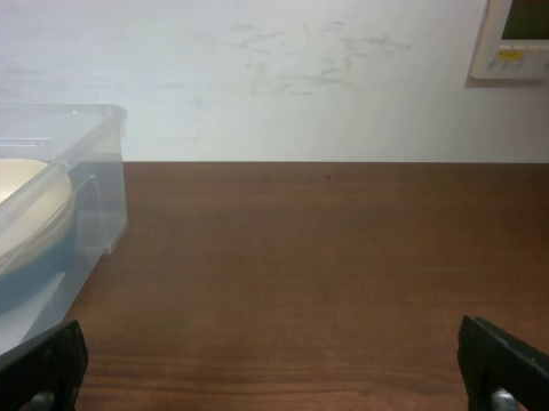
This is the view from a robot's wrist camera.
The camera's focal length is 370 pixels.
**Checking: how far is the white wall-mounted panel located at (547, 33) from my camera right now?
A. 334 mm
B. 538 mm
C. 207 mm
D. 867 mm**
B

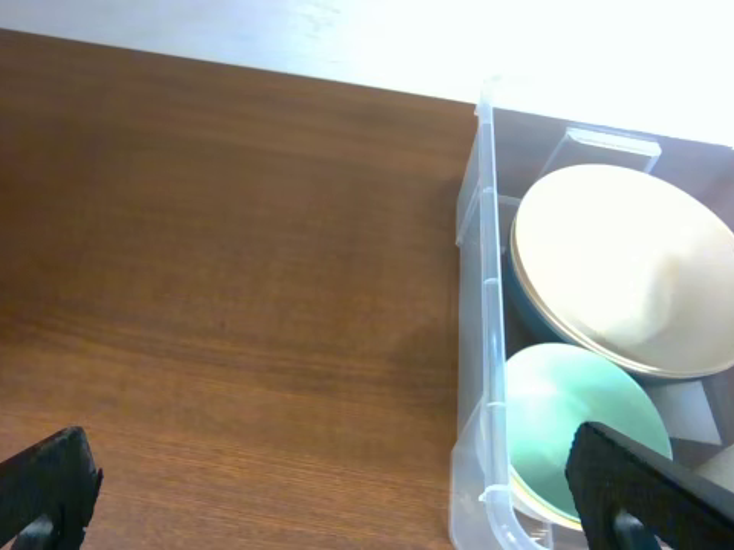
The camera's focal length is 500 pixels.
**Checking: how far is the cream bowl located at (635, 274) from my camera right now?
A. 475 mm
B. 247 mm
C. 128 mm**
A

